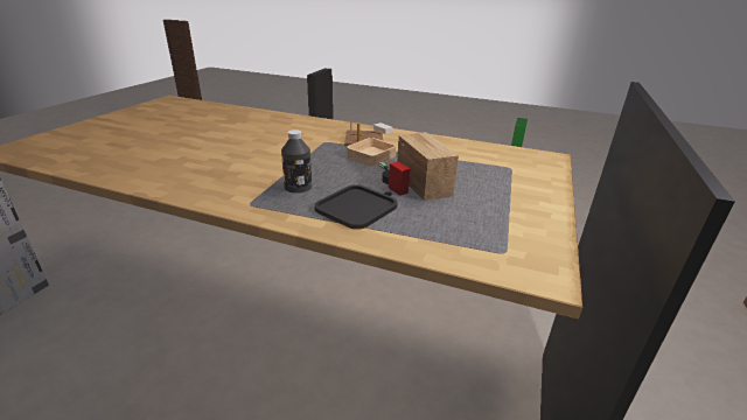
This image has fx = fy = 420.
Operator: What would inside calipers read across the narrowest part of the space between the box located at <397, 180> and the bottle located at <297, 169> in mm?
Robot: About 190 mm
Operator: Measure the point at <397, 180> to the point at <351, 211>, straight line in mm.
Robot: About 148 mm
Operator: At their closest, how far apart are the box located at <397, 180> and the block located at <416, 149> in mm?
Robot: About 20 mm
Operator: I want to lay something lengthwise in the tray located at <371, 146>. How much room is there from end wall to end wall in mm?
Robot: About 107 mm
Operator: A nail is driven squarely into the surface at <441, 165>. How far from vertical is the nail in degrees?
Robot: About 90°
